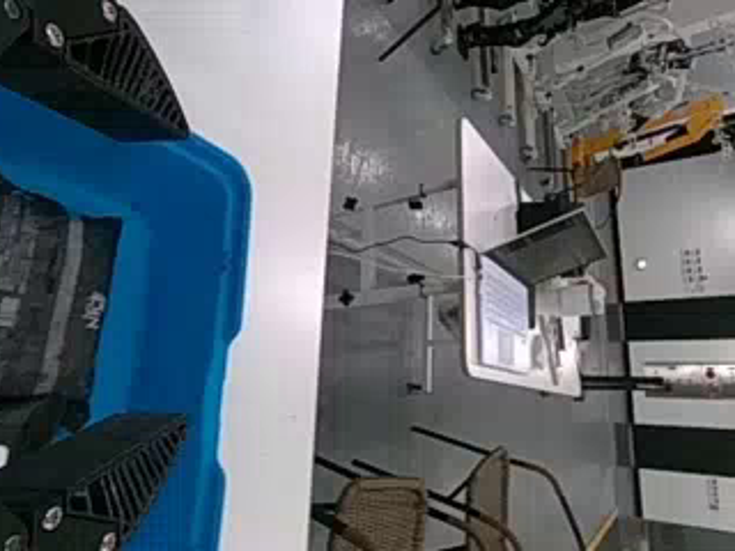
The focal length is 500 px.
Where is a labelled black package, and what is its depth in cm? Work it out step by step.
Position in the image: (33, 251)
Opposite edges: (11, 399), (42, 199)
Size in pixels = √((42 − 11)² + (399 − 199)²) = 202 px
True size ≈ 10.7 cm
Distance = focal length × true size ÷ size in pixels = 500 × 10.7 ÷ 202 = 26.5 cm
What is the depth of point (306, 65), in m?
0.55
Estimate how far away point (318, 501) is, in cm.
167.5
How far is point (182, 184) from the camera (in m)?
0.34
